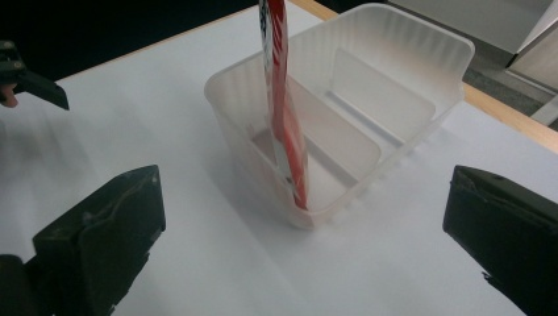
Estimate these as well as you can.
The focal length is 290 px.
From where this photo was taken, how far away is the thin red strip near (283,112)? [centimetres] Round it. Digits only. 16
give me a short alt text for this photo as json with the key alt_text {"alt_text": "a red package standing in a translucent plastic bin on a white table, with dark gripper fingers at the sides"}
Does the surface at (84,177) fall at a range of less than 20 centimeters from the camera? No.
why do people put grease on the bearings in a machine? grease cuts down friction and wear so the parts turn smoothly.
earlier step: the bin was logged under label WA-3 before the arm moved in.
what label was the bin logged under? the bin was logged under label WA-3.
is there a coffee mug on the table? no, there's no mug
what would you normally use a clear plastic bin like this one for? it's normally used for storing and sorting small items.
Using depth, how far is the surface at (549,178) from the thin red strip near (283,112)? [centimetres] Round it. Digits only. 30
